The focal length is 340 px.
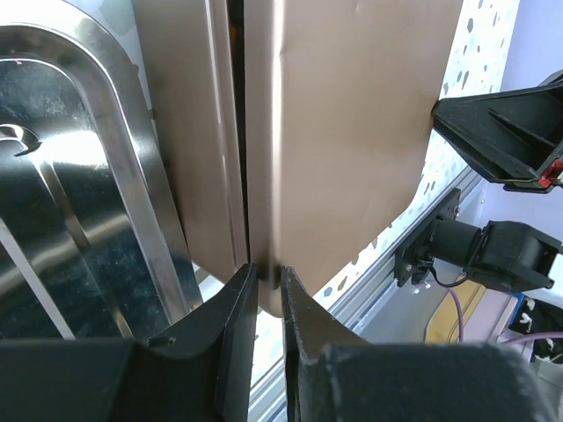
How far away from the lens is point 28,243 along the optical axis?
13.9 centimetres

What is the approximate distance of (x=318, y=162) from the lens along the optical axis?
0.15m

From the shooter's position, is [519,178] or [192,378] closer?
[192,378]

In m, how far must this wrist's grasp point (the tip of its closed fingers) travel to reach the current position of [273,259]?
0.005

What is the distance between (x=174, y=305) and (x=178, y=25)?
149 mm

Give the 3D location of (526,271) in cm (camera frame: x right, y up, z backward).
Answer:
(28.5, -6.8, -40.4)

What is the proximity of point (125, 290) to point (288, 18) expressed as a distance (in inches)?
5.91

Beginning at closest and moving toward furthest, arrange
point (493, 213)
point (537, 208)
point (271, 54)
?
point (271, 54)
point (537, 208)
point (493, 213)

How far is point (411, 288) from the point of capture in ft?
1.80

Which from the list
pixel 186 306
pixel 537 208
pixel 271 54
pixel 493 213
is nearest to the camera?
pixel 271 54

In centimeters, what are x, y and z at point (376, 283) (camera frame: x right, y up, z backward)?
(11.3, -8.9, -43.5)

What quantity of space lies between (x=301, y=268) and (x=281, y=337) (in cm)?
17.1

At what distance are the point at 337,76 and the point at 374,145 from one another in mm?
60

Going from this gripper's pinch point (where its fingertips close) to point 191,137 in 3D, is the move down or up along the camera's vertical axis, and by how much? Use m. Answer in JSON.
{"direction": "up", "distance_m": 0.057}

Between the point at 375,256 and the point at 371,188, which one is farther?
the point at 375,256

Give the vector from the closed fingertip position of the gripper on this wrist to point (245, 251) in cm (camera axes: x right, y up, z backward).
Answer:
(-1.1, 0.7, -0.9)

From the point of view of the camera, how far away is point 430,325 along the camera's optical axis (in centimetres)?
70.9

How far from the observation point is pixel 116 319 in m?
0.18

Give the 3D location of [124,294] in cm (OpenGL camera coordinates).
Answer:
(-8.5, -4.2, -17.8)

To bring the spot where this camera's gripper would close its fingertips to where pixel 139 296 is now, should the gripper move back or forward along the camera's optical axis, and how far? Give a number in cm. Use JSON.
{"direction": "forward", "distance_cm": 3.7}

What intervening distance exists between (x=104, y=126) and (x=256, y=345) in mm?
207

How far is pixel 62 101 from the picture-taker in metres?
0.13

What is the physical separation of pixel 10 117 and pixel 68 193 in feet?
0.12

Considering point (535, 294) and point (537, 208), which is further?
point (537, 208)

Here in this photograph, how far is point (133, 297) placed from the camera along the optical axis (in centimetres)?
18.2

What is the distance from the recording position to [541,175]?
0.23 m

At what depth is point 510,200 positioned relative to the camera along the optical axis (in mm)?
708
